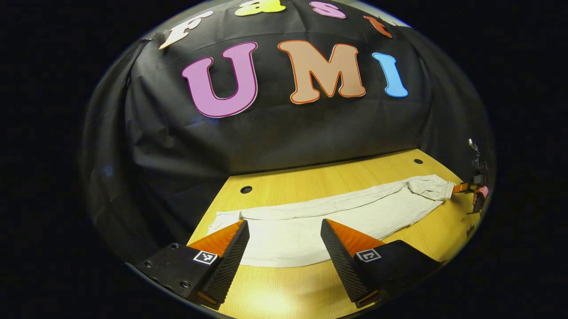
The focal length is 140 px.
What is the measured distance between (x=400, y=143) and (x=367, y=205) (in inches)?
10.40

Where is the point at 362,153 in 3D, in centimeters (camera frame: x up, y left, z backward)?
(2.7, -21.1, -33.7)

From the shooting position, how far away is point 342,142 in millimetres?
317

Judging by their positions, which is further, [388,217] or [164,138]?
[164,138]

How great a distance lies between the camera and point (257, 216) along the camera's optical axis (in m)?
0.251

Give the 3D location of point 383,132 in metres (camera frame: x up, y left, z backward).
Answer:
(0.091, -0.260, -0.296)

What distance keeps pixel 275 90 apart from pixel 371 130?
9.82 inches

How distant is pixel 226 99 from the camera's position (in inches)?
9.69

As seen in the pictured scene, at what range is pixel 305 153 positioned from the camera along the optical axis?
0.334 m

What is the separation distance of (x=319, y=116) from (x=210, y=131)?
25.0cm

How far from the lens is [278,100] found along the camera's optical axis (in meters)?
0.259

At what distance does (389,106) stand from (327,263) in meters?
0.394

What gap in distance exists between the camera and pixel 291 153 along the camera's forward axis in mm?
335

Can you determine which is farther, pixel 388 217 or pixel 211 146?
pixel 211 146

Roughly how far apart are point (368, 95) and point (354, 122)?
8.6 cm

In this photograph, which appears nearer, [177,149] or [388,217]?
[388,217]

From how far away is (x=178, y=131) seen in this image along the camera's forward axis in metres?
0.282

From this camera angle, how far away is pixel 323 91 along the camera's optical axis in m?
0.248

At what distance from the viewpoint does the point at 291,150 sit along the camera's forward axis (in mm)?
330

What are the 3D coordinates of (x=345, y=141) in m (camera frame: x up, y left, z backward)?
(0.057, -0.148, -0.316)

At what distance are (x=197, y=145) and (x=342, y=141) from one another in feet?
1.178
